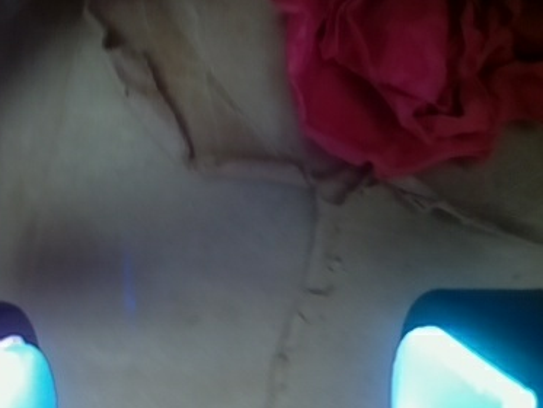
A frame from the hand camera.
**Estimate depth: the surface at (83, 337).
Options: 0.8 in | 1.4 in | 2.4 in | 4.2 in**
4.2 in

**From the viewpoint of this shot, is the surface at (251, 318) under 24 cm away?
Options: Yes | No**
Yes

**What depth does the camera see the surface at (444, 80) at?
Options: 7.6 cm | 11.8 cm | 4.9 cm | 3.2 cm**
7.6 cm

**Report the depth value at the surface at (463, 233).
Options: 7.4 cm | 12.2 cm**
12.2 cm

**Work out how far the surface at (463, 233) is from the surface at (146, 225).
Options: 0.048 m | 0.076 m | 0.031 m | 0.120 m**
0.076 m

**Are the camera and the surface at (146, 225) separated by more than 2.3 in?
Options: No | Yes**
Yes

